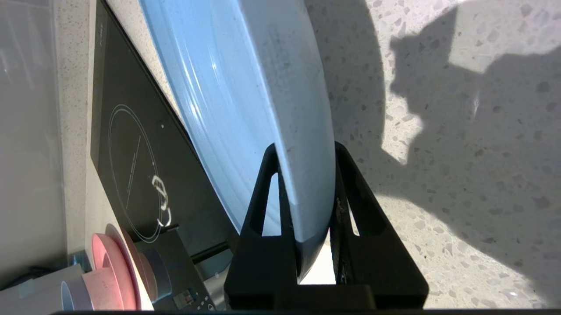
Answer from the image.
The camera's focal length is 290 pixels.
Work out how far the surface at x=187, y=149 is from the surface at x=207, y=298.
about 159 mm
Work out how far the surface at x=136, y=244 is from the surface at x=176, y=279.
about 146 mm
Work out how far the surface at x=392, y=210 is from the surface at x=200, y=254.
about 219 mm
